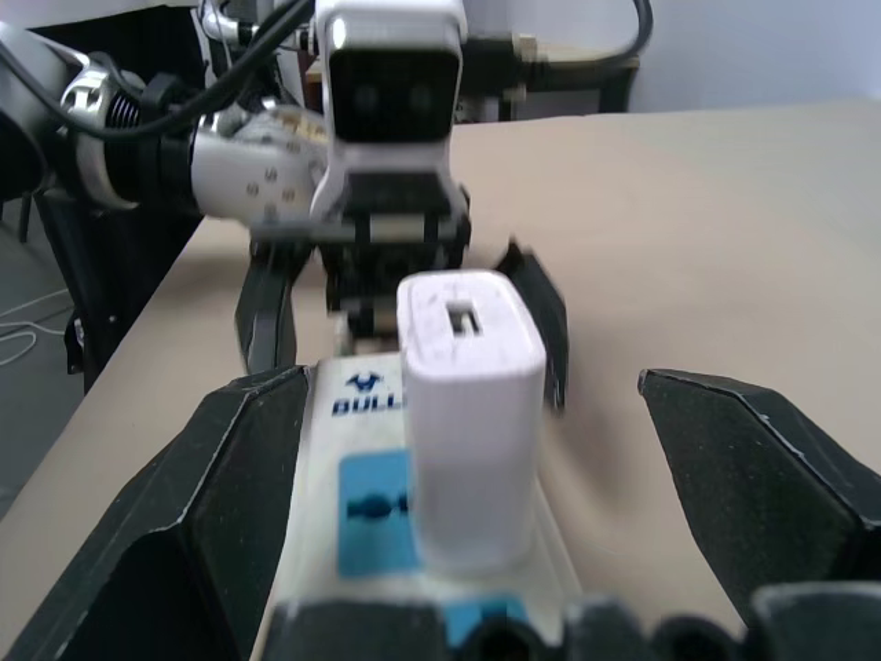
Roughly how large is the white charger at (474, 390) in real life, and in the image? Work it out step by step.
Actual size: about 6.5 cm
Opposite edges: (465, 269), (489, 570)
Size in pixels = sqrt((489 - 465)^2 + (570 - 269)^2) = 302 px
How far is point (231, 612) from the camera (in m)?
0.063
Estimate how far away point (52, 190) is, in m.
0.274
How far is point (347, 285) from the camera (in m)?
0.204
